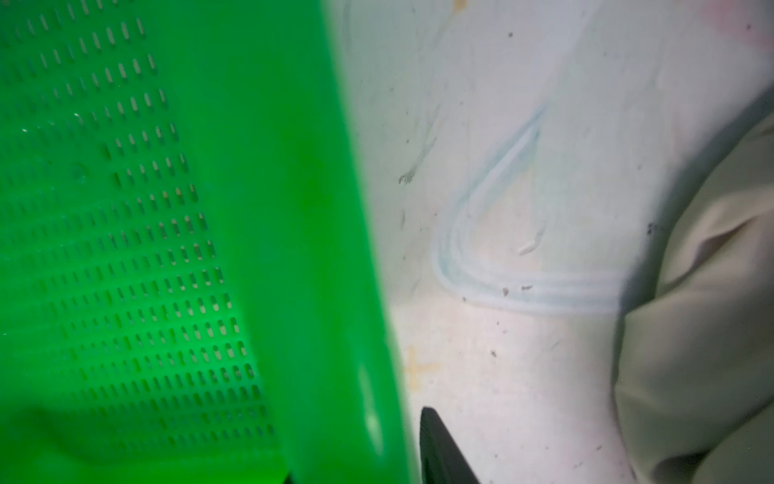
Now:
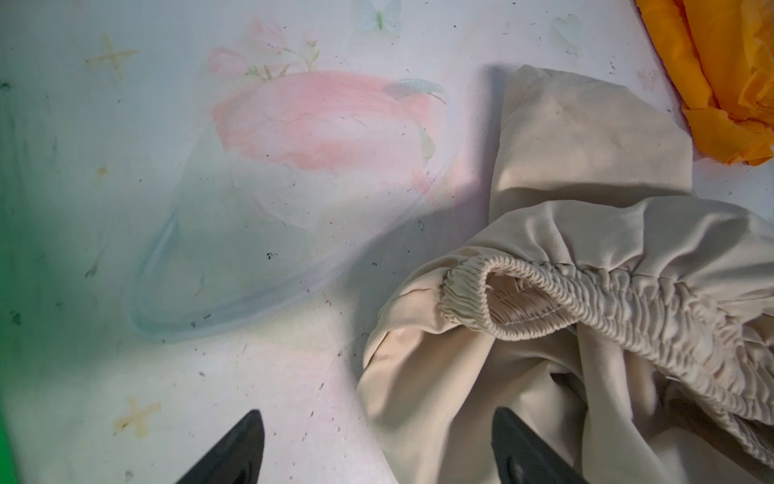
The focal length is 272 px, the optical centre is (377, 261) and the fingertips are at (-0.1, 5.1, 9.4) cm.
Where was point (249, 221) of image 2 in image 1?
[646, 161]
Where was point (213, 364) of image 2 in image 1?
[510, 348]
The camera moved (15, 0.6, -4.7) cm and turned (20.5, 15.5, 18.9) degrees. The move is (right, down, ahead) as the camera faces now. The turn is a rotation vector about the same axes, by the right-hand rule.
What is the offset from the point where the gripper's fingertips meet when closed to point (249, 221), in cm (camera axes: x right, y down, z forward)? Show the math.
Match in image 1: (646, 161)
Lens distortion: small
With the camera's turn undone = (646, 161) rotated by (-20.5, -15.5, -18.9) degrees = (494, 219)
Disparity in x = 494 - 249 = 245 px
Pixels from centre = 494 - 377 = 117 px
Depth = (focal length * move right - pixels from centre * move ahead) / disparity = (272 * 15 - 117 * (-4.7)) / 245 = (4080 - (-549.9)) / 245 = 4629.9 / 245 = 18.9 cm
Right of the camera ~ -8.9 cm
Down from the camera ~ -2.6 cm
From the fingertips = (right, down, depth) - fingertips = (-8.9, -2.6, 18.9) - (-0.1, 5.1, 9.4) = (-8.8, -7.7, 9.5) cm
Would closing now pinch that exact spot? no
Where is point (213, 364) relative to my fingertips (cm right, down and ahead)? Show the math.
Match in image 1: (510, 348)
Lens distortion: small
With the camera's turn undone = (510, 348) rotated by (-20.5, -15.5, -18.9) degrees = (479, 413)
Disparity in x = 479 - 213 = 266 px
Pixels from centre = 479 - 377 = 102 px
Depth = (focal length * move right - pixels from centre * move ahead) / disparity = (272 * 15 - 102 * (-4.7)) / 266 = (4080 - (-479.4)) / 266 = 4559.4 / 266 = 17.1 cm
Right of the camera ~ -10.3 cm
Down from the camera ~ 6.0 cm
From the fingertips = (right, down, depth) - fingertips = (-10.3, 6.0, 17.1) - (-0.1, 5.1, 9.4) = (-10.2, 0.9, 7.7) cm
Would closing now pinch that exact spot? no
